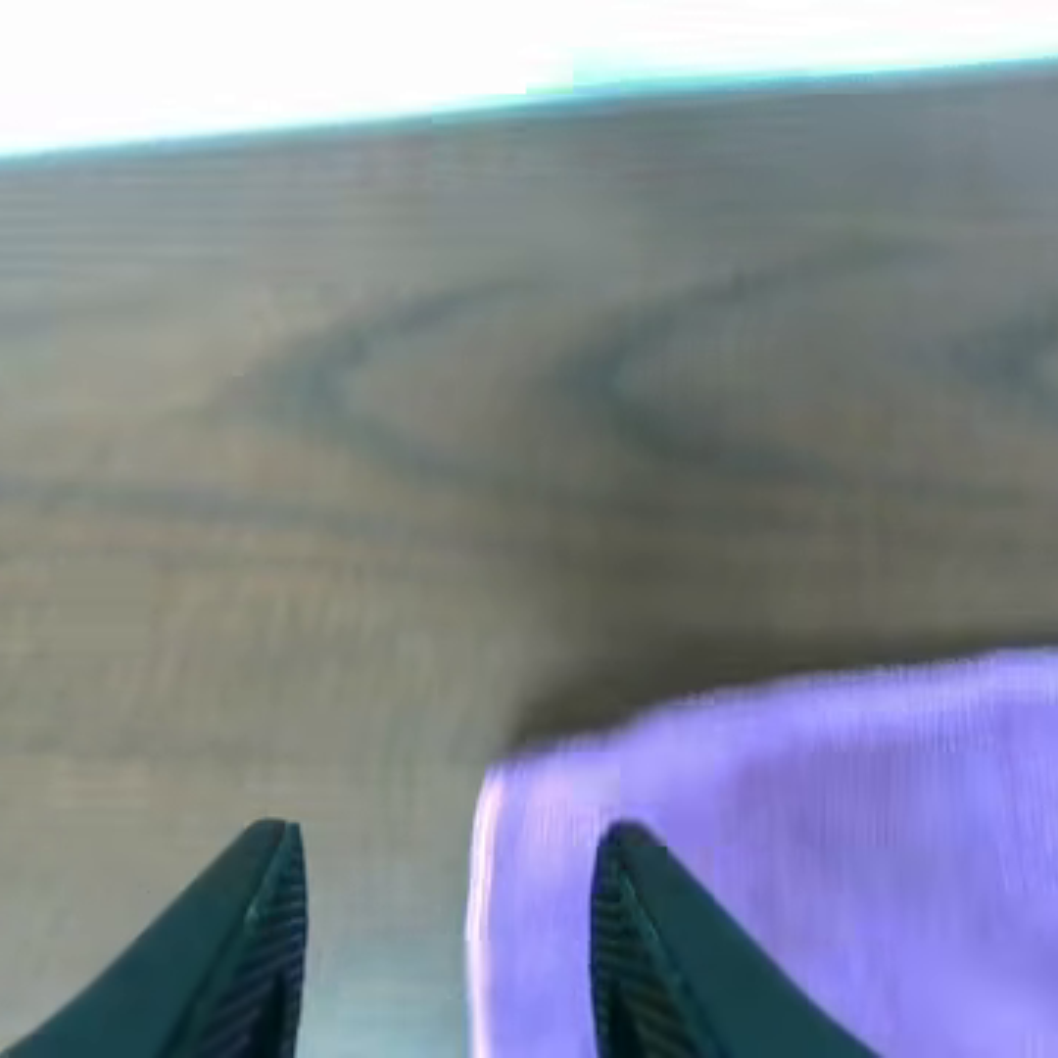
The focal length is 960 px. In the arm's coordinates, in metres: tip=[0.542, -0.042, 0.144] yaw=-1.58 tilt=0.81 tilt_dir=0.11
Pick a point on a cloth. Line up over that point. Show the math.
Cloth: at (1030, 841)
Spot straight below the gripper: (508, 870)
Error right in the image ≈ 0.122 m
Error up in the image ≈ 0.006 m
Image right, in the arm's axes = (cos(yaw), sin(yaw)) = (cos(-1.58), sin(-1.58)) = (-0.009, -1.000)
Image up, in the arm's axes = (-sin(yaw), cos(yaw)) = (1.000, -0.009)
Move = error right × image right + error up × image up = 0.122 × (-0.009, -1.000) + 0.006 × (1.000, -0.009) = (0.005, -0.122) m
New position = tip + move = (0.542, -0.042) + (0.005, -0.122) = (0.547, -0.164) m
Length of the move = √(0.005² + (-0.122)²) = 0.122 m
Lined up to begin with (within 0.02 m)? 0.122 ≥ 0.02, so no
